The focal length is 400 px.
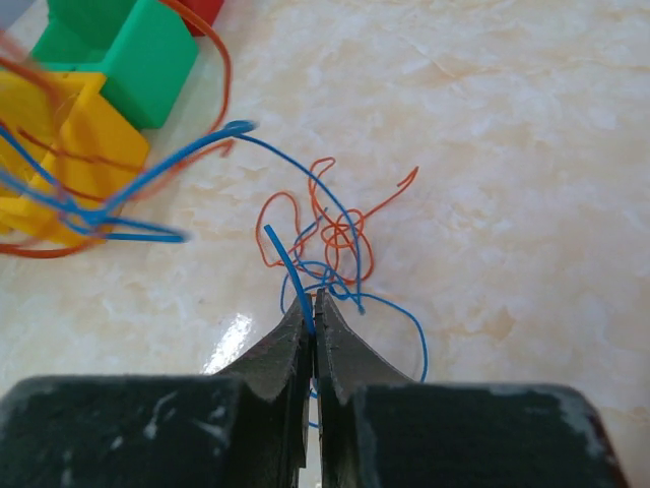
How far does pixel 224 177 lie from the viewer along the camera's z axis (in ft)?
1.09

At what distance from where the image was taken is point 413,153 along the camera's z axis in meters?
0.30

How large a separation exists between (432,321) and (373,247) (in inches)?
2.50

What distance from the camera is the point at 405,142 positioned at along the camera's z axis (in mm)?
305

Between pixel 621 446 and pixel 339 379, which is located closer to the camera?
pixel 339 379

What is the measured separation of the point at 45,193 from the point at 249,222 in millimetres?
140

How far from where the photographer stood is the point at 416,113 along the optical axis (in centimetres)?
31.3

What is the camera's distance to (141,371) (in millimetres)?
278

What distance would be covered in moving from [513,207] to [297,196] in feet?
0.50

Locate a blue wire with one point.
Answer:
[289,269]

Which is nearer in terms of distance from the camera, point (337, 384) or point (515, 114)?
point (337, 384)

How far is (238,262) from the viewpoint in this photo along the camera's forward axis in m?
0.29

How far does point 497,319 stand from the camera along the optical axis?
23.9cm

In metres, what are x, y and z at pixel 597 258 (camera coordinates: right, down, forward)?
(0.166, 0.007, 0.239)

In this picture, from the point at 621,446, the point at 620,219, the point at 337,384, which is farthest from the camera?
the point at 620,219

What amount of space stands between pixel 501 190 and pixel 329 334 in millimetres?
217

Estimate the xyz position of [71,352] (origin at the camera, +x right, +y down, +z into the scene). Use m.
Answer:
(-0.191, 0.079, 0.298)

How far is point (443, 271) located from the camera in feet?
0.85
